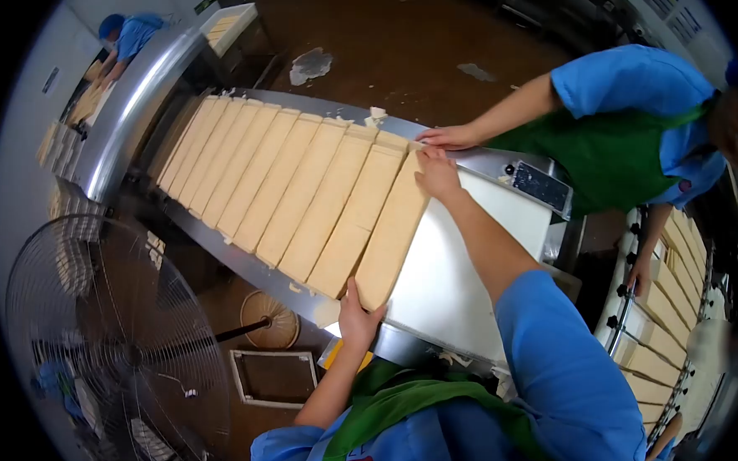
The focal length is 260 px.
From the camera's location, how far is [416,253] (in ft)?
1.86

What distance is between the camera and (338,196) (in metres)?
0.57

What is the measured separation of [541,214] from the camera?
529 mm

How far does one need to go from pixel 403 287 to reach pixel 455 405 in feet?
1.18

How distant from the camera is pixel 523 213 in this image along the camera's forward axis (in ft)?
1.79

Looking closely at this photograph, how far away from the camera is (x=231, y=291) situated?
4.610 feet

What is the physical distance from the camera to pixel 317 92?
6.076ft

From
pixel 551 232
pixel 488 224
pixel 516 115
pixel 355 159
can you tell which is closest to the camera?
pixel 488 224

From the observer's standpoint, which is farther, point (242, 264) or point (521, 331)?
point (242, 264)

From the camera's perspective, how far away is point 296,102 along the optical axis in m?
0.73

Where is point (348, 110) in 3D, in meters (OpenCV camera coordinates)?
(-0.062, -0.338, 0.670)

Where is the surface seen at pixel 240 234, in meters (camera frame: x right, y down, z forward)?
(-0.326, 0.010, 0.595)

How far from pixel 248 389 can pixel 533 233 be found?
191.0 cm

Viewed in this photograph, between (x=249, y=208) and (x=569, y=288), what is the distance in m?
1.55

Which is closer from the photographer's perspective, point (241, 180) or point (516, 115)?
point (516, 115)

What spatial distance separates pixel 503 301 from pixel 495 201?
1.242 ft

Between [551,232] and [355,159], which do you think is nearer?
[355,159]

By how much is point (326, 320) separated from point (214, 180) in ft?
1.67

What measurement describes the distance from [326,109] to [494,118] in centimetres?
46.6

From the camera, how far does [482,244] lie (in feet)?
1.11

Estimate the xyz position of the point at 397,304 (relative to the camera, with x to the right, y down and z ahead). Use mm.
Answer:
(63, 164, 551)

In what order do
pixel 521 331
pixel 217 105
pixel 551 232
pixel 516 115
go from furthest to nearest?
1. pixel 551 232
2. pixel 217 105
3. pixel 516 115
4. pixel 521 331

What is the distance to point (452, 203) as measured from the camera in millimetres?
429
